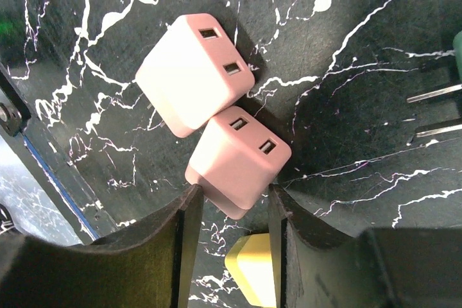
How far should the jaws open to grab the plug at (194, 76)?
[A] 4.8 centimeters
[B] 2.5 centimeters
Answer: A
